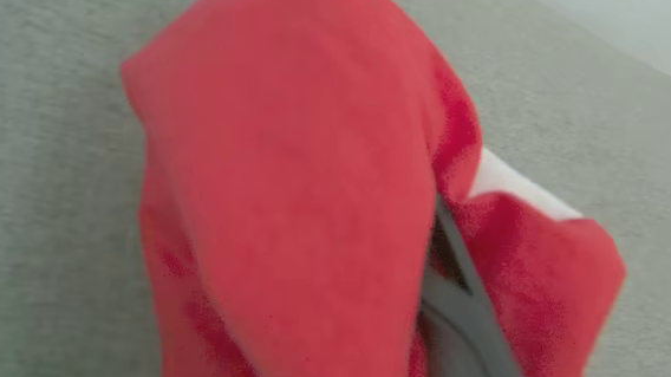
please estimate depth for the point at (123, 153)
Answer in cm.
approximately 15.5 centimetres
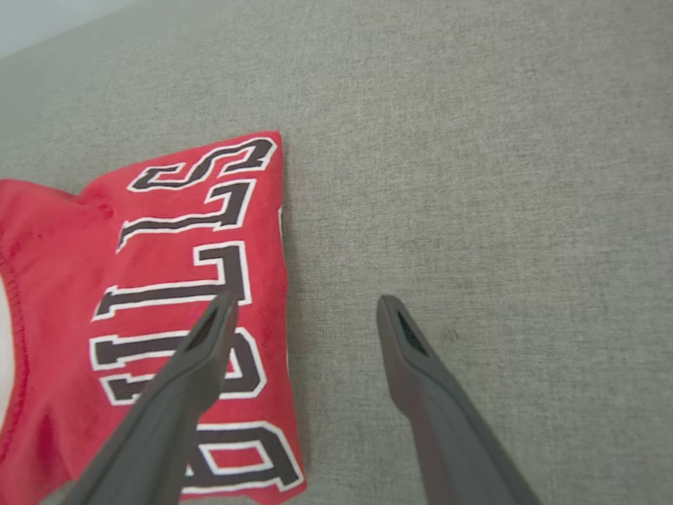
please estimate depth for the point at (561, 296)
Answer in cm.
approximately 15.0 centimetres
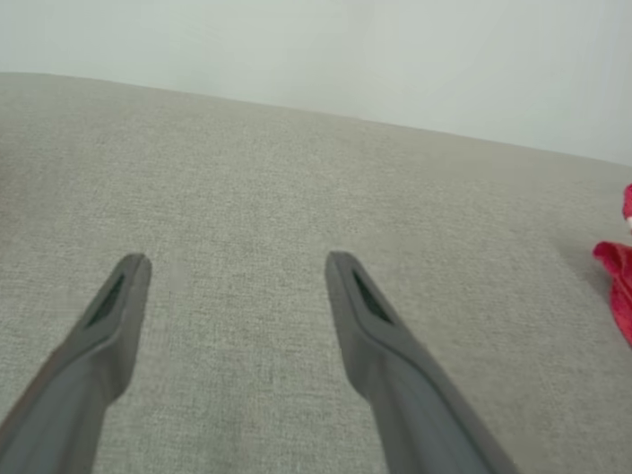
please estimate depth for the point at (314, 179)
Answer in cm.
approximately 31.7 centimetres
